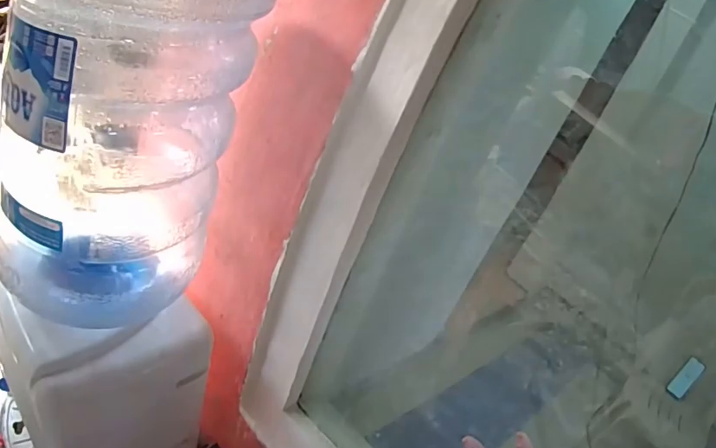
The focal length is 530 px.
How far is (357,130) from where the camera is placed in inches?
20.78

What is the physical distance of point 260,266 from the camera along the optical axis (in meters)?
0.636

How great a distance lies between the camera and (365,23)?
494 mm

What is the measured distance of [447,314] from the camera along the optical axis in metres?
1.788

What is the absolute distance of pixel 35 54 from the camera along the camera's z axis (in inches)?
13.30

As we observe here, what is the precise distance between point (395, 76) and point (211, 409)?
0.596 m

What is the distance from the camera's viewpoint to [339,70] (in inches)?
20.42

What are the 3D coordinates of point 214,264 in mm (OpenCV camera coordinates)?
(-201, 54, 721)

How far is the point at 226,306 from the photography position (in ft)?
2.309

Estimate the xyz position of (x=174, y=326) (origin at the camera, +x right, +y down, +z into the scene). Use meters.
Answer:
(-0.218, 0.115, 0.589)

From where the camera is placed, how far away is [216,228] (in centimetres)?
70.8

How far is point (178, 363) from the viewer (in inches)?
23.03

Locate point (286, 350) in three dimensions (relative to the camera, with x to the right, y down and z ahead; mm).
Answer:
(-93, 157, 657)
